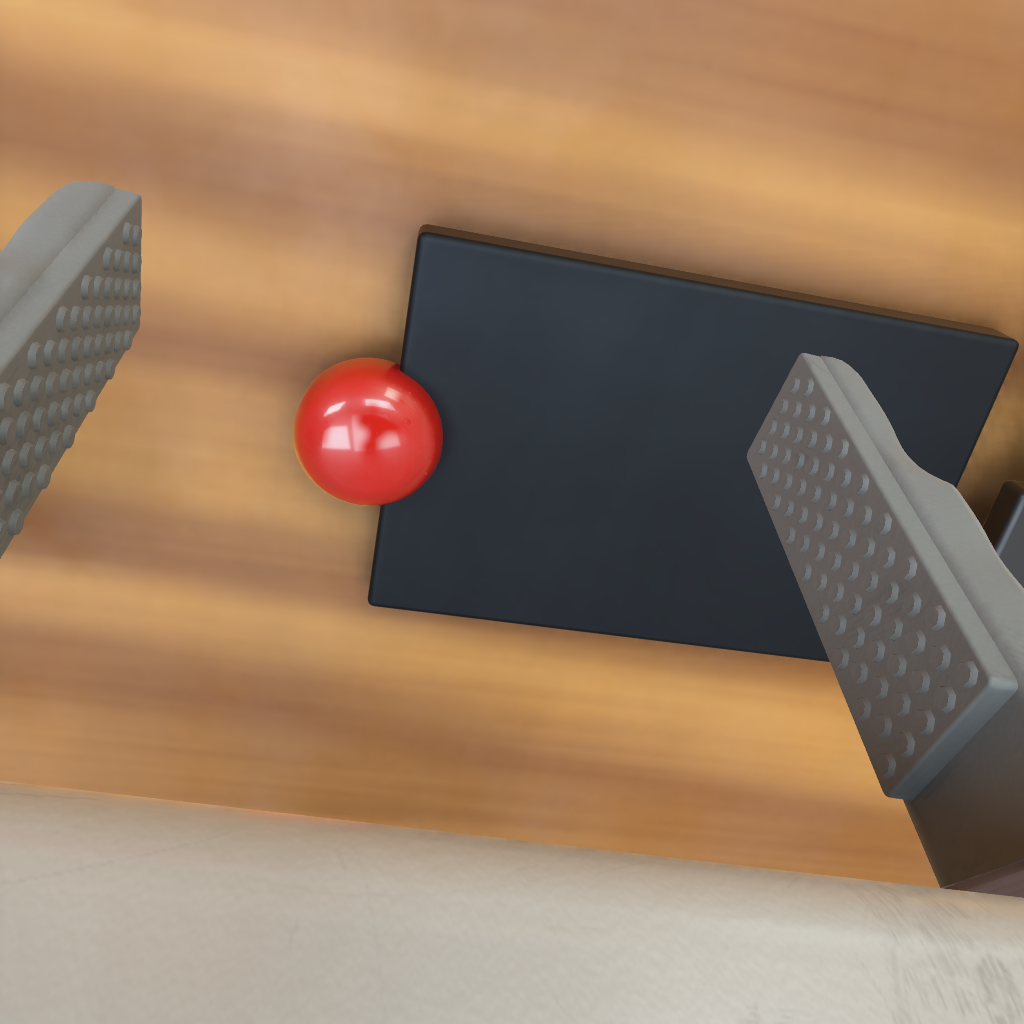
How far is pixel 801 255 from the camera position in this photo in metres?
0.22

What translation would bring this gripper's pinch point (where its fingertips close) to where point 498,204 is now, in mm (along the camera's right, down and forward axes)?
(2, -44, 66)

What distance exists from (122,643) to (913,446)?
22.3 cm

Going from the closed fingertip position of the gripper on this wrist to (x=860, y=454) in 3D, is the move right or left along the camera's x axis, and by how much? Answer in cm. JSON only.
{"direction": "right", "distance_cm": 5.4}

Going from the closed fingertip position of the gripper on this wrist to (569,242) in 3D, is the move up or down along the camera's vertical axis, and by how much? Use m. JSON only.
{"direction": "up", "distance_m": 0.037}

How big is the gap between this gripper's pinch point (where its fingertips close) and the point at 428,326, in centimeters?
6.9

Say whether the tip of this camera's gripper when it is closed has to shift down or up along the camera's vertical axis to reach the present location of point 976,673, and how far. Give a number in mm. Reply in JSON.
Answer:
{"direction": "down", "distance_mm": 45}

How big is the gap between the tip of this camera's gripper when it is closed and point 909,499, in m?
0.07

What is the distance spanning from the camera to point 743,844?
30.8 centimetres

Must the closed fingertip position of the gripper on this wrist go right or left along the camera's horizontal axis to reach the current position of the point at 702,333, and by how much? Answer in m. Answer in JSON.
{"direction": "right", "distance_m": 0.051}

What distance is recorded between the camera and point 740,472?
23.1 cm

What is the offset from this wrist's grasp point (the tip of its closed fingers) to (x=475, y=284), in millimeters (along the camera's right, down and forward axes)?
(-3, -24, 62)

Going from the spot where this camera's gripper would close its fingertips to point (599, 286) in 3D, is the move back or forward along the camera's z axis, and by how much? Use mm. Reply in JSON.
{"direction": "forward", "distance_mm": 64}

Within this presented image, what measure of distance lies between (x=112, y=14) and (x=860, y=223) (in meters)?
0.17

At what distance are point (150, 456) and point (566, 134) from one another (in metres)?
0.13

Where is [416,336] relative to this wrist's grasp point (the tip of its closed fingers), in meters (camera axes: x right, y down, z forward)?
(-0.017, -0.013, 0.066)

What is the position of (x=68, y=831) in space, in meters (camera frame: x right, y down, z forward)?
(-0.022, 0.016, 0.044)

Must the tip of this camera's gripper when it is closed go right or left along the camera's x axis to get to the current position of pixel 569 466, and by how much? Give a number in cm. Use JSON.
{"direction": "right", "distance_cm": 2.0}

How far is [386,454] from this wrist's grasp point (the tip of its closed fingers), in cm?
7.3

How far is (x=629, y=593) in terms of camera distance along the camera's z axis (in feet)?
0.81
